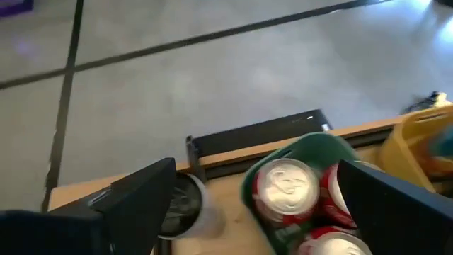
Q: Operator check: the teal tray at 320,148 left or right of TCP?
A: I'd say right.
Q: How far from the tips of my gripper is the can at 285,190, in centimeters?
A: Approximately 12.2 centimeters.
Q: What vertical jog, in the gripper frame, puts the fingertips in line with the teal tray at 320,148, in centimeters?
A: It's 6.8 centimeters down in the gripper's frame.
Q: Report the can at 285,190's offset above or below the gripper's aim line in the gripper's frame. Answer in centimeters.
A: Move 7.2 centimeters down.
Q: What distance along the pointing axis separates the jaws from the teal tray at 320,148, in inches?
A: 6.8 inches more.
